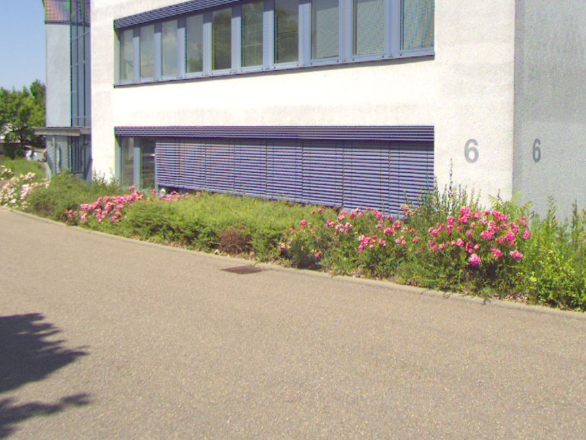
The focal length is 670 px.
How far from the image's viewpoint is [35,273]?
876 cm

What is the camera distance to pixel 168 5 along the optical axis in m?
18.3

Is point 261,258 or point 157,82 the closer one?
point 261,258

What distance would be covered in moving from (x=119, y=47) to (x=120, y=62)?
0.47 m

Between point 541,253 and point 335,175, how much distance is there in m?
7.20

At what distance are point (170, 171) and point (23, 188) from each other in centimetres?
419

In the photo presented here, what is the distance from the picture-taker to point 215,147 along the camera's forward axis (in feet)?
56.6

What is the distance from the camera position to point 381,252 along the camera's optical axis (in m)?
8.36

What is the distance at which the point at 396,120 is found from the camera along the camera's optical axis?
41.5ft

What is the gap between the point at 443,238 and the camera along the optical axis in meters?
7.79

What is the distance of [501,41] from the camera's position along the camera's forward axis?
427 inches

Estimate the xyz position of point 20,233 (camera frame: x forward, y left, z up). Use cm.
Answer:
(1295, 515, -24)

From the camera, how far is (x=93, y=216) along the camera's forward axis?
1403cm

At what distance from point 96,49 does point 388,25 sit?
12.2m

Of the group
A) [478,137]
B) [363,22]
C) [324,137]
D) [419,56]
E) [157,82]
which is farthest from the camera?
[157,82]

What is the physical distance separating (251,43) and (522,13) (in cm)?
728

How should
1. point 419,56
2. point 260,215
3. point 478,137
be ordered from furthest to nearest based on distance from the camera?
1. point 419,56
2. point 478,137
3. point 260,215

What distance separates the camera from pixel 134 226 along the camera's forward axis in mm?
12405

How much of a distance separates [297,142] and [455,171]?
4.26 metres

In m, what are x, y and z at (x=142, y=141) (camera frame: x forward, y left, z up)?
(20.24, 4.51, 2.28)

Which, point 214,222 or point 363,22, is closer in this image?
point 214,222

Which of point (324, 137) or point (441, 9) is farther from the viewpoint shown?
point (324, 137)

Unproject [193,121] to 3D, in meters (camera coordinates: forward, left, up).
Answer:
(17.74, 2.62, 2.51)
